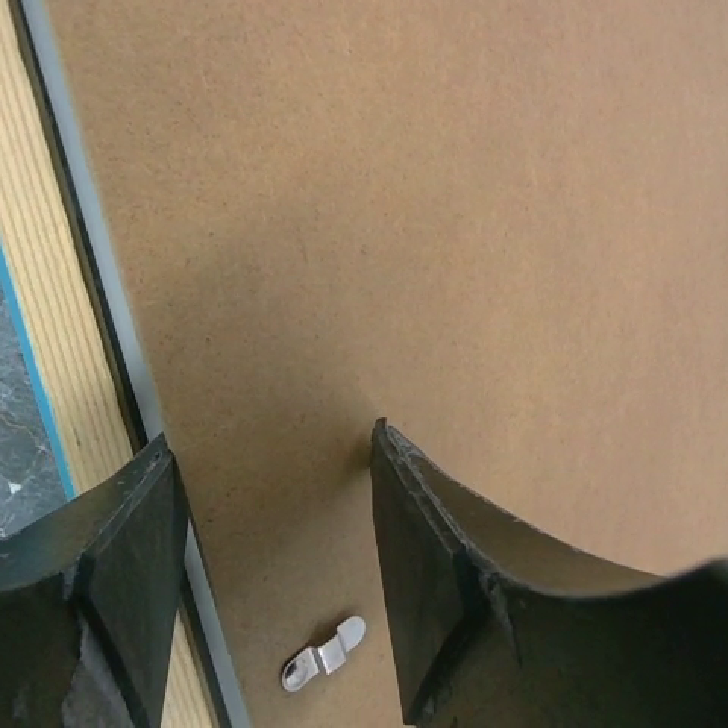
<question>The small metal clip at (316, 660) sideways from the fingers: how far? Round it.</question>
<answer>Right by 1cm</answer>
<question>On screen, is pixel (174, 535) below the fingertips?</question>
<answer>Yes</answer>
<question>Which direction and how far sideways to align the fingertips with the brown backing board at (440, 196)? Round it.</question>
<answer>Right by 5cm</answer>
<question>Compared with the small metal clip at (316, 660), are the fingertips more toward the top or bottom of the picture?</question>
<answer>Top</answer>
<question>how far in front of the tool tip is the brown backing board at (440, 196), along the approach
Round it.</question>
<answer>8cm</answer>
